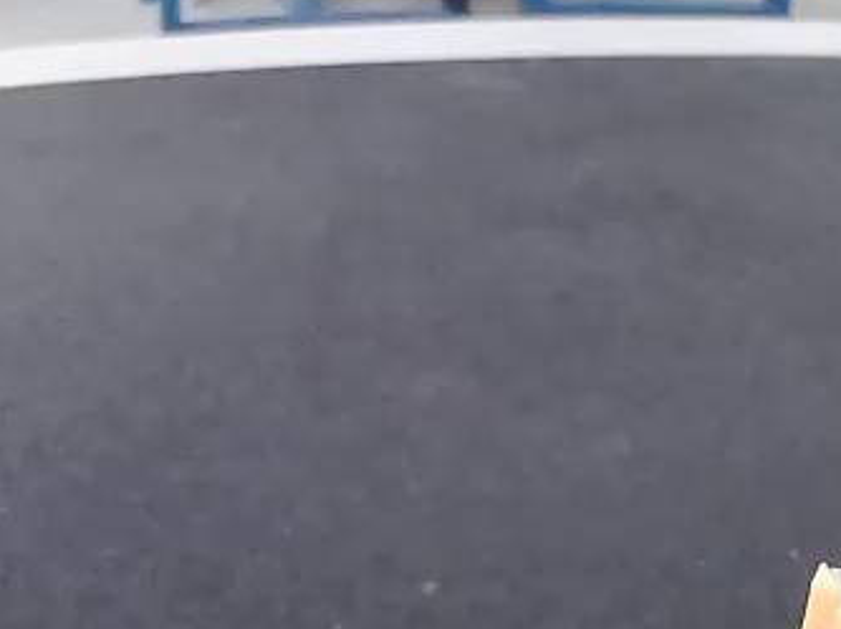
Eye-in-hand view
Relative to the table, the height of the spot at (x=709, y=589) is zero centimetres.
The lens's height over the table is twenty-seven centimetres.
